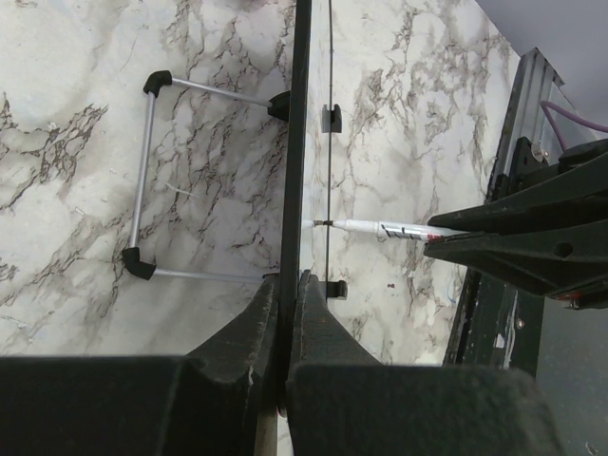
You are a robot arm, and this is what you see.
point 466,70 further than 30 cm from cam
yes
Is the camera more than 20 cm away from point 93,164?
yes
ok so point 478,179 and point 49,148, which one is further away from the camera in this shot
Answer in a sentence.
The more distant is point 478,179.
Could you check if point 63,142 is closer to the camera than 70 cm?
yes
Could you check if point 98,42 is closer to the camera than 10 cm?
no
what depth is point 55,199 at
Answer in a sentence.
The depth is 26.1 cm.
Point 466,70 from point 478,179, distance? Tell me briefly.
Roughly 16.6 cm.
